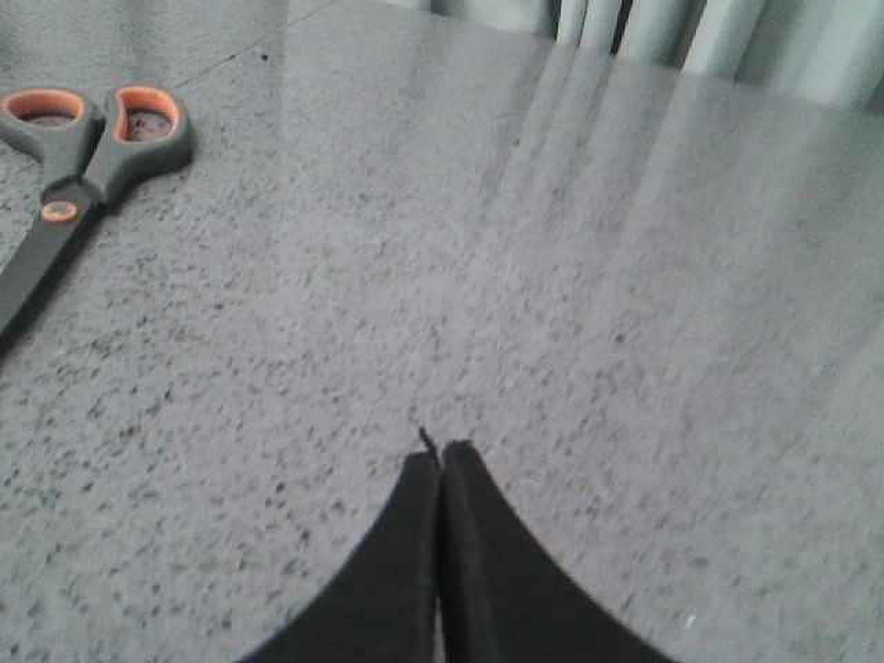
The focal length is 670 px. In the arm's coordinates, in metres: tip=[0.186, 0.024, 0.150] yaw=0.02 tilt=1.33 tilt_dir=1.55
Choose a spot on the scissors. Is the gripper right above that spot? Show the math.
Scissors: at (87, 176)
Where the gripper would land: (425, 646)
Error right in the picture ~ -0.129 m
Error up in the picture ~ 0.164 m
Picture right, in the arm's axes = (cos(yaw), sin(yaw)) = (cos(0.02), sin(0.02)) = (1.000, 0.020)
Picture up, in the arm's axes = (-sin(yaw), cos(yaw)) = (-0.020, 1.000)
Move = error right * picture right + error up * picture up = -0.129 * (1.000, 0.020) + 0.164 * (-0.020, 1.000) = (-0.132, 0.161) m
New position = tip + move = (0.186, 0.024) + (-0.132, 0.161) = (0.054, 0.185) m
Length of the move = sqrt((-0.132)**2 + 0.161**2) = 0.208 m
Lined up (within 0.02 m)? 0.208 >= 0.02, so no
